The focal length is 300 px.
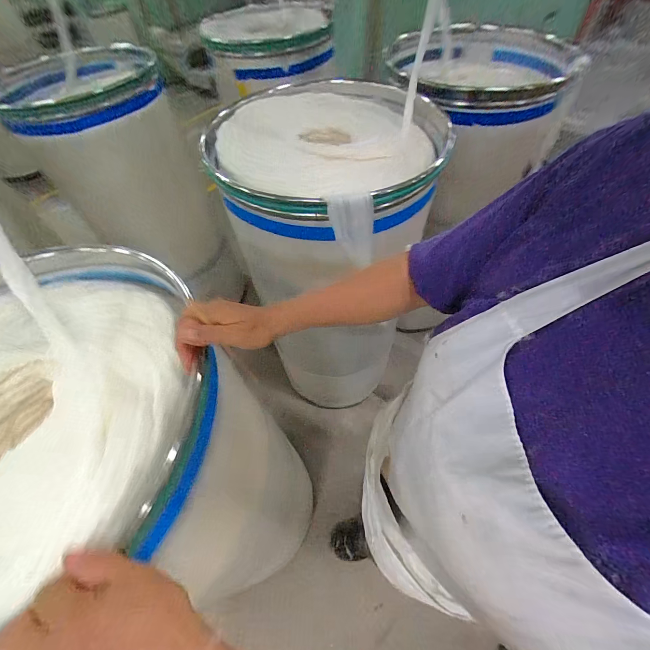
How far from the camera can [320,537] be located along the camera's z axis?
1076mm

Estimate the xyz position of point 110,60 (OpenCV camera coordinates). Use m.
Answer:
(-0.840, -1.036, 1.178)

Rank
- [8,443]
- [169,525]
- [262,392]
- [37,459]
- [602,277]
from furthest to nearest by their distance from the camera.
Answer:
[262,392] → [8,443] → [37,459] → [169,525] → [602,277]

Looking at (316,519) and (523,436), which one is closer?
(523,436)

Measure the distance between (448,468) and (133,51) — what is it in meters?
1.638

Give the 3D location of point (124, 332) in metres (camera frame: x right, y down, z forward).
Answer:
(-0.287, 0.010, 0.430)

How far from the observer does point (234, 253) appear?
149.1cm

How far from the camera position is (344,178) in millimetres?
606

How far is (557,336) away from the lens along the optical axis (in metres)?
0.203

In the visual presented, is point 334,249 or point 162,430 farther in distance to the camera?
point 334,249

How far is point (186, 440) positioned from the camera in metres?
0.356

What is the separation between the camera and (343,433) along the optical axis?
1276mm

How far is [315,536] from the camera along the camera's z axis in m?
1.075

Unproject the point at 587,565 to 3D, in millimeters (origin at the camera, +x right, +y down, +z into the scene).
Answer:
(141, 129, 161)

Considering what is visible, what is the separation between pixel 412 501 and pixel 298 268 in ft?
1.630

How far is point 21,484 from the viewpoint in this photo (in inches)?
13.05

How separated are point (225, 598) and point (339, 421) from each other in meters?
0.680

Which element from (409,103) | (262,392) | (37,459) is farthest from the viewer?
(262,392)

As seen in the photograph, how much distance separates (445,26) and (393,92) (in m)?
0.439

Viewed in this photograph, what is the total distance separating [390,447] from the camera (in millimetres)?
386

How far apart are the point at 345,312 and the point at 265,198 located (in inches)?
10.20

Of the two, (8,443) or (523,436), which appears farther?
(8,443)

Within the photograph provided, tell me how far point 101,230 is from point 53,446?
119.6 cm
